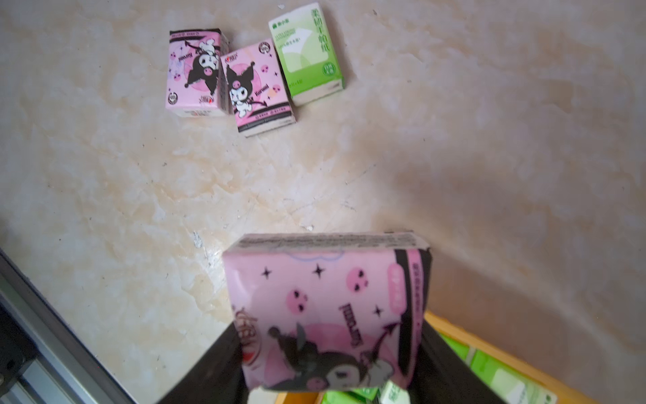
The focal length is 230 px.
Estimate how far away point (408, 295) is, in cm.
6.8
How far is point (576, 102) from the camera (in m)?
0.228
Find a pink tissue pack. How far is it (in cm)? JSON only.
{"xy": [328, 295], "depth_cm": 6.8}
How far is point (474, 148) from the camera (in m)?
0.230
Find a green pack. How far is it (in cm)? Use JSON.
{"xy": [299, 30], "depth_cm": 21.6}
